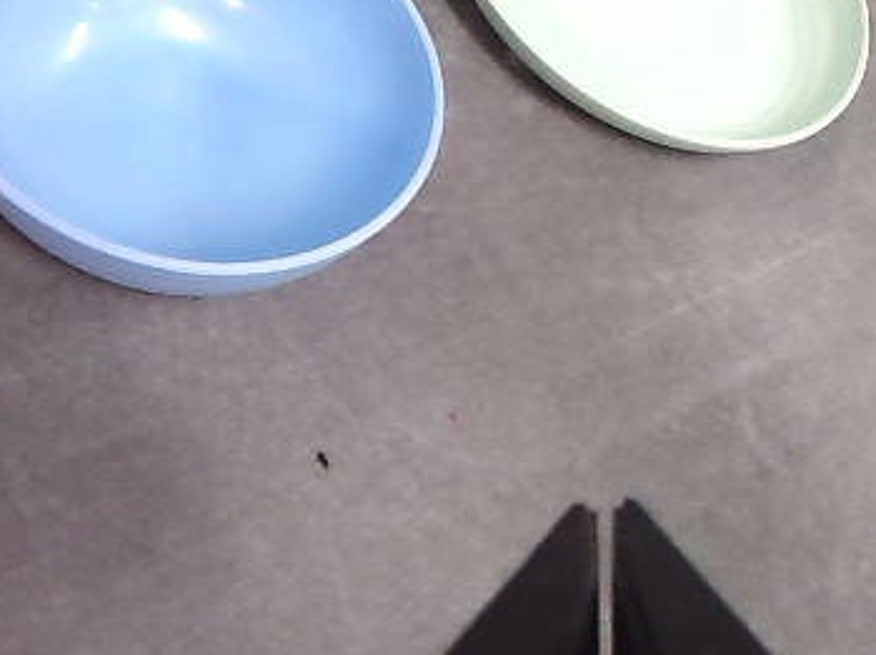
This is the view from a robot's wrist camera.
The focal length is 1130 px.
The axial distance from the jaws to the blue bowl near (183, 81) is 250 mm.
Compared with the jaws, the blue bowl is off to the left.
